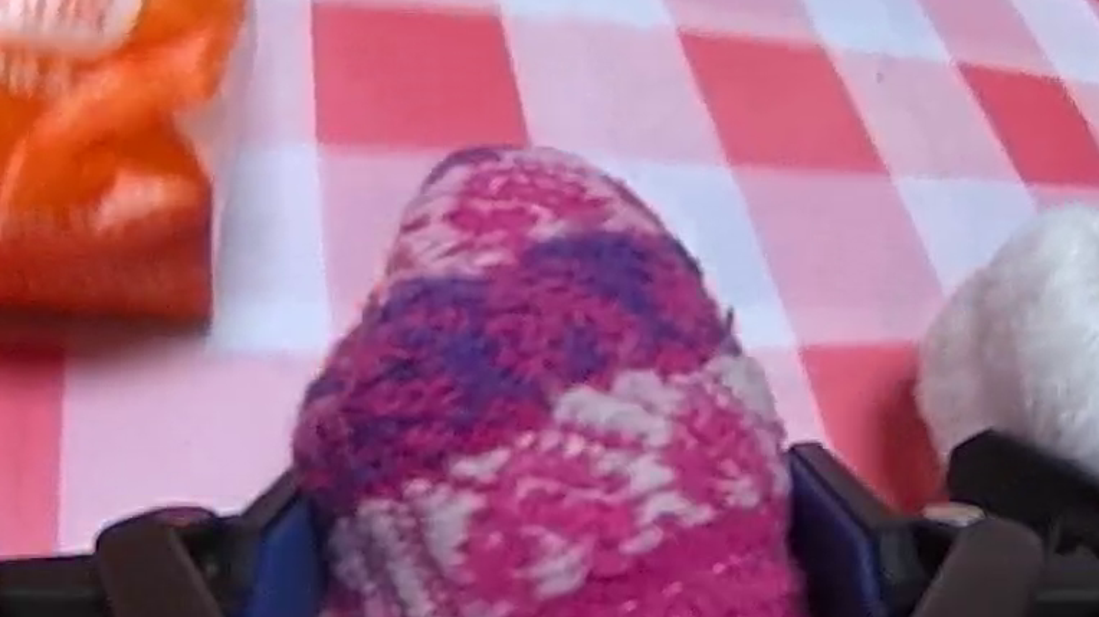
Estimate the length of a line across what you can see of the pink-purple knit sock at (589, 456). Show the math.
Actual size ≈ 5.7 cm
Opposite edges: (309, 499), (783, 428)
Size in the image = √((783 - 309)² + (499 - 428)²) = 479 px
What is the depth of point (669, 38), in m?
0.29
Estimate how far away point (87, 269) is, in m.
0.16
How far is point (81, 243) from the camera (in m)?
0.15
